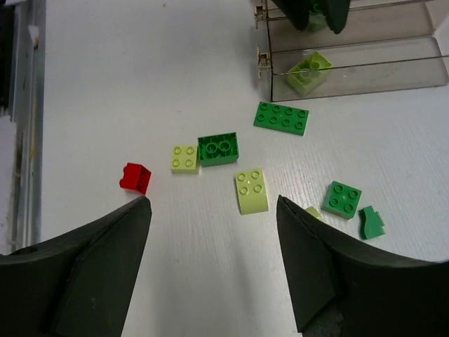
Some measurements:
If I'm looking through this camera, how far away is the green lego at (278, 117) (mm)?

345 mm

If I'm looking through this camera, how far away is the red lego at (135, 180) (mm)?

322 mm

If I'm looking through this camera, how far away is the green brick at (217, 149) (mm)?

334 mm

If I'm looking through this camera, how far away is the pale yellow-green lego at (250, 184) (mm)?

314 mm

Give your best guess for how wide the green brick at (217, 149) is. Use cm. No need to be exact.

5 cm

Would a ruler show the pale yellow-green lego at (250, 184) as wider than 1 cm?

yep

